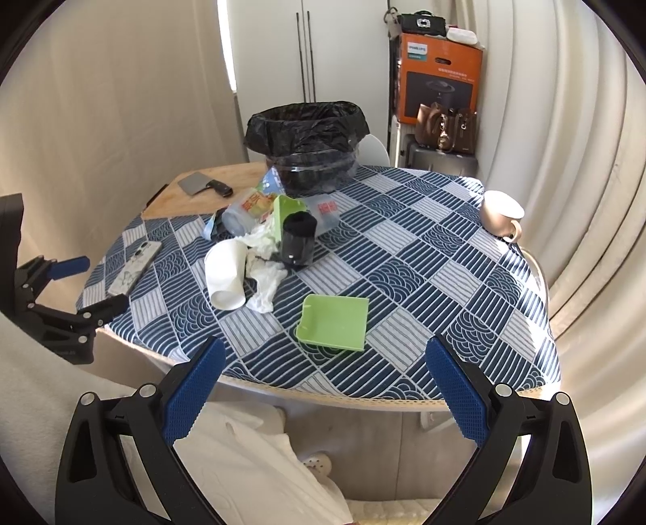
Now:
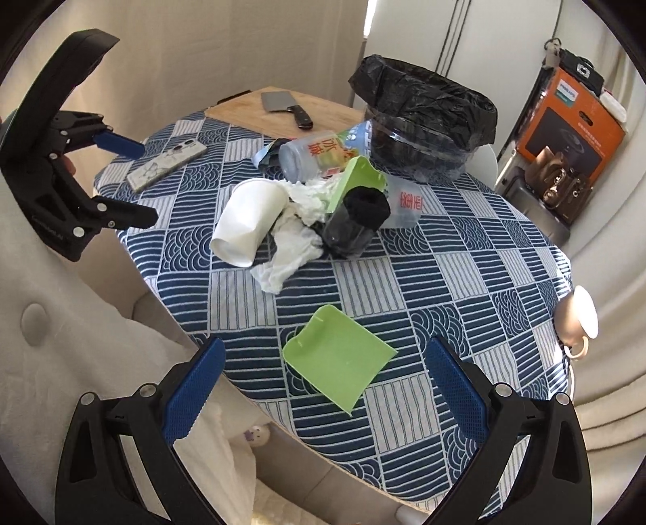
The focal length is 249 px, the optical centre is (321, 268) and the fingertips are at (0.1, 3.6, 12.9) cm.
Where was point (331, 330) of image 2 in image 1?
[319, 310]
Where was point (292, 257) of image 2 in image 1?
[269, 282]
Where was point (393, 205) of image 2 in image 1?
[317, 216]
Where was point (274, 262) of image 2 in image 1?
[259, 291]
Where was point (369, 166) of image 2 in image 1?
[288, 199]
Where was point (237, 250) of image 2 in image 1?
[231, 295]
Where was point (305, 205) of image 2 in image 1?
[259, 246]
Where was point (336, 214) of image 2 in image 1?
[283, 240]
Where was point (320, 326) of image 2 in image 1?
[311, 310]
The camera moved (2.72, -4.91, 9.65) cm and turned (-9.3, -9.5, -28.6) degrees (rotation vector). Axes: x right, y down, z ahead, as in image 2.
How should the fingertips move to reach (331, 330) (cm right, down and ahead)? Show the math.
Match in image 1: (319, 310)
Lens distortion: small
With the camera's turn undone = (319, 310) rotated by (9.3, 9.5, 28.6) degrees = (349, 275)
Parallax in y = 275 − 330 = -55 px
Pixels from centre = 275 − 268 = 7 px
Depth = (focal length × move down − pixels from centre × move ahead) / parallax = (249 × (-4.91) − 7 × 9.65) / (-55) = (-1222.59 − 67.55) / (-55) = -1290.14 / (-55) = 23.5 cm
Right of the camera ≈ 0.9 cm
Down from the camera ≈ 6.0 cm
Offset = (right, down, depth) − fingertips = (0.9, 6.0, 23.5) − (0.1, 3.6, 12.9) = (0.8, 2.4, 10.6) cm
If I closed now, would that point be between the fingertips? no
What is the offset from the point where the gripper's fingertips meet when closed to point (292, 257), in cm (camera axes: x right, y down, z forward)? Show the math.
Match in image 1: (269, 282)
Lens distortion: small
With the camera's turn undone = (269, 282) rotated by (9.3, 9.5, 28.6) degrees = (319, 227)
Parallax in y = 227 − 257 = -30 px
Pixels from centre = 227 − 268 = -41 px
Depth = (focal length × move down − pixels from centre × move ahead) / parallax = (249 × (-4.91) − (-41) × 9.65) / (-30) = (-1222.59 − (-395.65)) / (-30) = -826.94 / (-30) = 27.6 cm
Right of the camera = (x − centre x) × depth / focal length = (292 − 321) × 27.6 / 249 = -3.2 cm
Down from the camera = (y − centre y) × depth / focal length = (257 − 268) × 27.6 / 249 = -1.2 cm
Offset = (right, down, depth) − fingertips = (-3.2, -1.2, 27.6) − (0.1, 3.6, 12.9) = (-3.3, -4.8, 14.7) cm
If I closed now, would that point be between the fingertips? no
